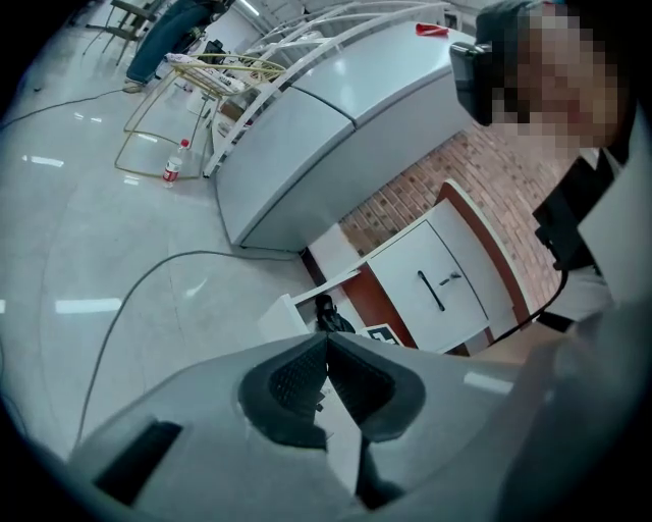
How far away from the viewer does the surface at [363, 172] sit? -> 24.7 in
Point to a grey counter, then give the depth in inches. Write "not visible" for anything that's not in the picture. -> [306, 133], 16.6 in
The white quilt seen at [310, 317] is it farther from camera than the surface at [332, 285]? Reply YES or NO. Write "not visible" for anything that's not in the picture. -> not visible
